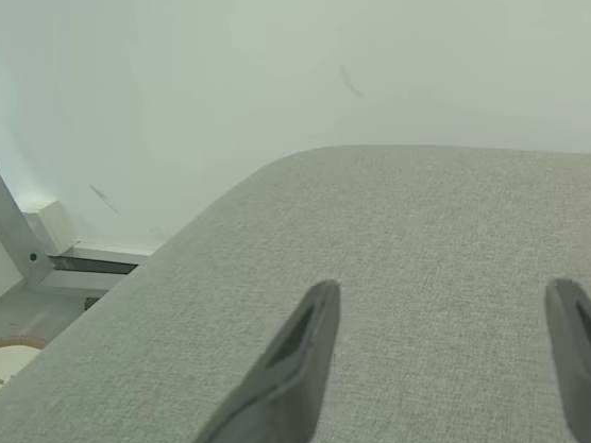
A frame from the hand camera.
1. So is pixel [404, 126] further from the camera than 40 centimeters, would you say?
Yes
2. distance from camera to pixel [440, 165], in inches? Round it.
It's 17 inches away.
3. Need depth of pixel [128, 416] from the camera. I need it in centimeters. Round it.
Pixel [128, 416] sits about 26 centimeters away.
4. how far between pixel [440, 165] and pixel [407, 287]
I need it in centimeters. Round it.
I'd say 18 centimeters.
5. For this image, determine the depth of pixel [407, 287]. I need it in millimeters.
That's 283 millimeters.
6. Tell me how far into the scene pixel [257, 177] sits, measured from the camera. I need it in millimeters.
Estimated at 506 millimeters.
